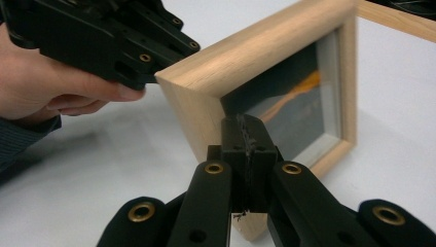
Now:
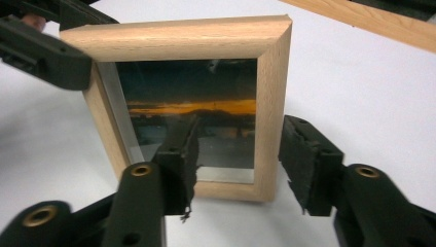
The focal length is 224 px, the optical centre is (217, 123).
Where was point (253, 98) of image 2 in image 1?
moved
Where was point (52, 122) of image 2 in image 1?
[124, 118]
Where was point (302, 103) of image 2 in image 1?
[391, 121]
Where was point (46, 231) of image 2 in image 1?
on the gripper
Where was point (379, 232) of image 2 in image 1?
on the gripper
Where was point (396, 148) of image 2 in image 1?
out of view
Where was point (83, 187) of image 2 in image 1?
[163, 188]
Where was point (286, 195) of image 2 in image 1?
hidden
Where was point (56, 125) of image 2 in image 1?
[127, 120]
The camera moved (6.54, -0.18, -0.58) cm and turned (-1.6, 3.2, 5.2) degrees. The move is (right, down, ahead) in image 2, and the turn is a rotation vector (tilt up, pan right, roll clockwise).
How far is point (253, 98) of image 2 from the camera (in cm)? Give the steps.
Match in image 1: it moved, so can't triangulate
Estimated depth ≈ 10.8 cm
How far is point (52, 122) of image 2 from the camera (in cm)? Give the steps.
Match in image 1: (124, 118)
Lens distortion: small
Corrected for the turn = (124, 118) rotated by (1.6, -3.2, -5.2) degrees = (109, 121)
Disparity in x = 109 - 52 = 57 px
Pixels from centre = 109 - 217 = -108 px
Depth = (focal length · move right - pixels from centre · move ahead) / disparity = (224 · 6.54 - (-108) · (-0.58)) / 57 = (1464.96 - 62.64) / 57 = 1402.32 / 57 = 24.6 cm
